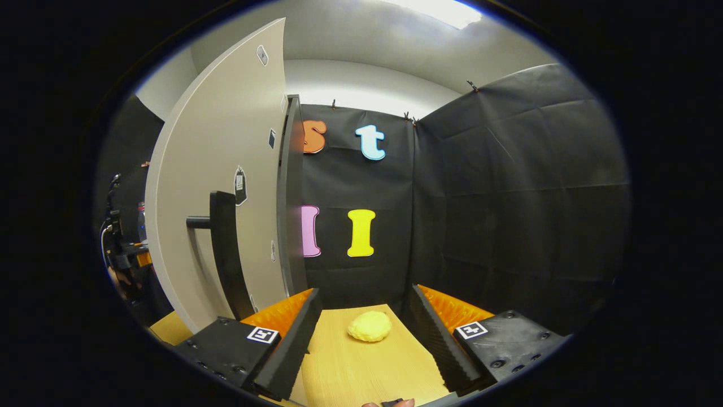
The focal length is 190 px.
- the spot at x=307, y=281 distance from viewpoint: 63.8 centimeters
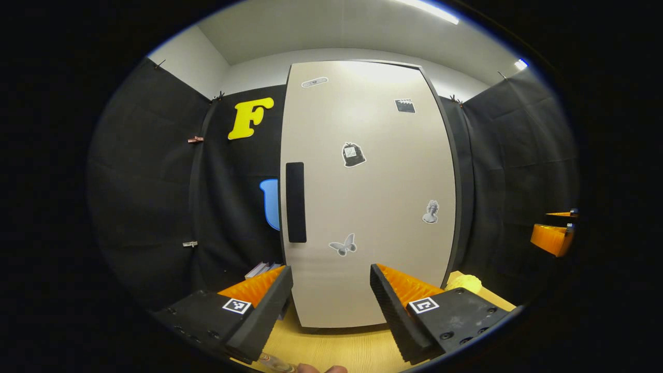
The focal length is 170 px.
- the tall beige sticker-dotted cabinet door at x=370, y=197 distance from viewpoint: 31.2 centimeters
